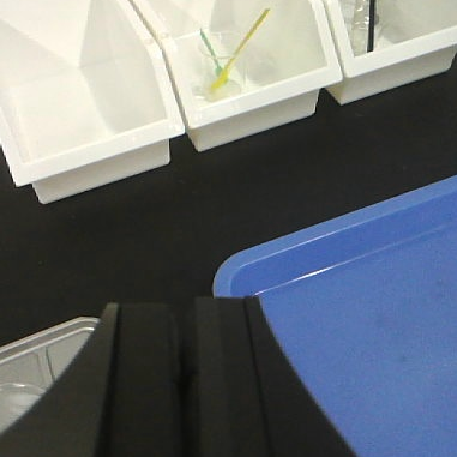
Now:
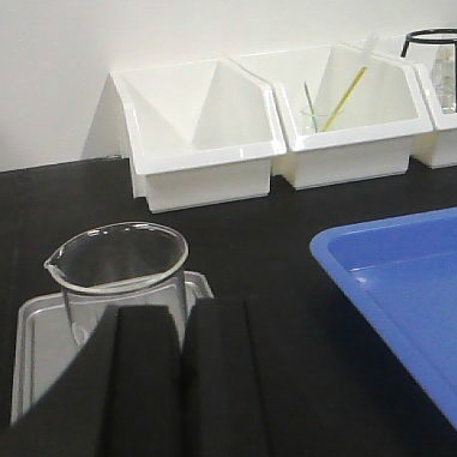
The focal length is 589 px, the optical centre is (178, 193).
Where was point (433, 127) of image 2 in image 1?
[343, 76]
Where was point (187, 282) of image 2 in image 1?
[86, 328]
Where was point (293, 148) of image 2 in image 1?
[192, 124]
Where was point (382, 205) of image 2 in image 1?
[288, 174]
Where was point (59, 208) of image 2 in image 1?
out of view
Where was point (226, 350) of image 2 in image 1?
on the gripper
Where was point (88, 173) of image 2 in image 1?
out of view
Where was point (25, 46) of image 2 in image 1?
out of view
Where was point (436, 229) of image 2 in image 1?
[340, 240]
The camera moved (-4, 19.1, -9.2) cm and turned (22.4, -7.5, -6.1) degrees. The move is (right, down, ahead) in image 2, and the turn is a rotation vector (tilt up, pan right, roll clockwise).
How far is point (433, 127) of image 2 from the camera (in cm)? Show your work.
Same point in image 1: (343, 76)
Lens distortion: small
Corrected for the turn = (343, 76) rotated by (-22.4, 7.5, 6.1) degrees = (431, 333)
Shift in y = 333 - 127 = 206 px
Pixels from centre = 333 - 193 = 140 px
Depth = (focal length × move down - pixels from centre × move ahead) / shift = (589 × 19.1 - 140 × (-9.2)) / 206 = (11249.9 - (-1288)) / 206 = 12537.9 / 206 = 60.9 cm
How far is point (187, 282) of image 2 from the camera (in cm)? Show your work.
Same point in image 1: (86, 328)
Lens distortion: small
Corrected for the turn = (86, 328) rotated by (-22.4, 7.5, 6.1) degrees = (125, 596)
Shift in y = 596 - 282 = 314 px
Pixels from centre = 596 - 193 = 403 px
Depth = (focal length × move down - pixels from centre × move ahead) / shift = (589 × 19.1 - 403 × (-9.2)) / 314 = (11249.9 - (-3707.6)) / 314 = 14957.5 / 314 = 47.6 cm
